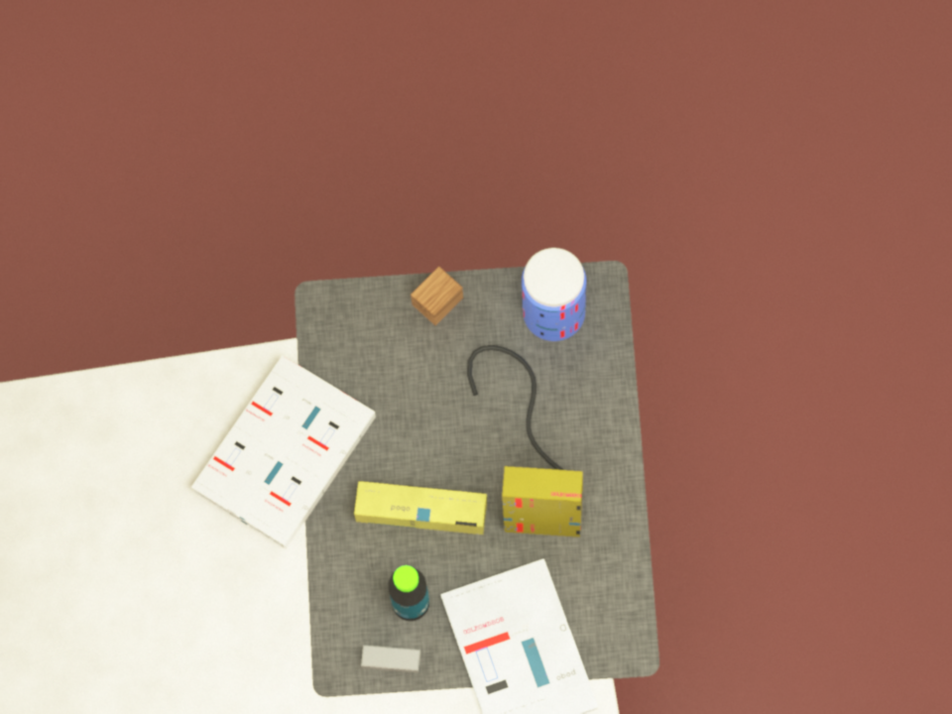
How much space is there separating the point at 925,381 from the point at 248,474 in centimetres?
140.3

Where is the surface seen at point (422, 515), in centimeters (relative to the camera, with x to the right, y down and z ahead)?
(-6.8, 20.4, 391.9)

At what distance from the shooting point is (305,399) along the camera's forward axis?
157.09 inches

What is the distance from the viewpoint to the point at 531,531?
3.933 meters

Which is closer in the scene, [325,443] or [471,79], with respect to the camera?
[325,443]

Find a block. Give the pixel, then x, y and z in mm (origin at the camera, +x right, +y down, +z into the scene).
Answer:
(436,296), at (-52, -80, 4006)

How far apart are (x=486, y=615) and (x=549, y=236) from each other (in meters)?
1.231

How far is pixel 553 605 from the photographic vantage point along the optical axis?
3.902m

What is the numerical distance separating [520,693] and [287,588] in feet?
1.096

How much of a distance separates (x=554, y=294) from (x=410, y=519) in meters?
0.345

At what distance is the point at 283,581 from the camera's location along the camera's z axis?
155.01 inches

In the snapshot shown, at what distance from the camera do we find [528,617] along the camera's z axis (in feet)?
12.790

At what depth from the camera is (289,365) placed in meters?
4.005

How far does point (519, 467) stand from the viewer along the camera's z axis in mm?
3794

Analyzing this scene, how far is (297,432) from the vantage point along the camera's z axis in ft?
13.044

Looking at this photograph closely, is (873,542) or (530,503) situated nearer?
(530,503)

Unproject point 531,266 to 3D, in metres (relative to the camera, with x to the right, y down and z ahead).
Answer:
(0.071, -0.117, 3.906)

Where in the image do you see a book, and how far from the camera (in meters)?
(519, 645), 3.887 meters
